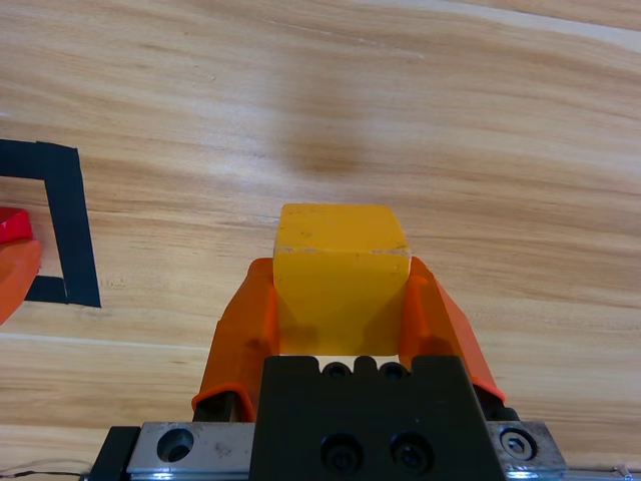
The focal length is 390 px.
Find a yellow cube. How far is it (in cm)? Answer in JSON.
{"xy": [342, 256], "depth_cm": 12.0}
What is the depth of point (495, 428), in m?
0.078
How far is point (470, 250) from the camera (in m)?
0.239
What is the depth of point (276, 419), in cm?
7.0
